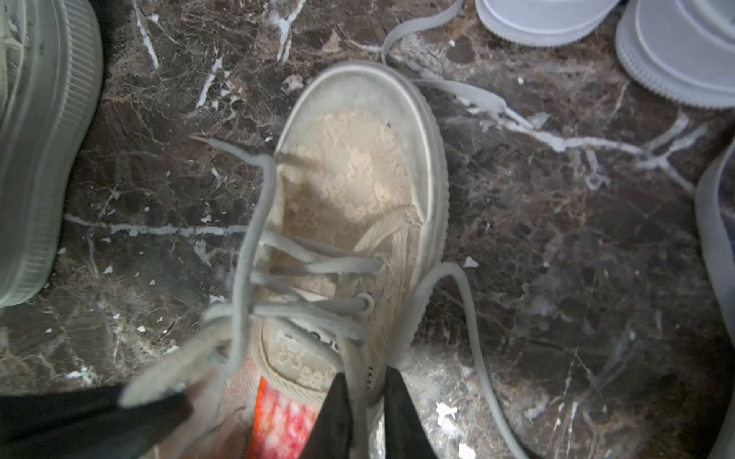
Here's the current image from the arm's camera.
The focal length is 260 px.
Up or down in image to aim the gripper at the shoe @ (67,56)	Up.
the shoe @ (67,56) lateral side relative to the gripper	Left.
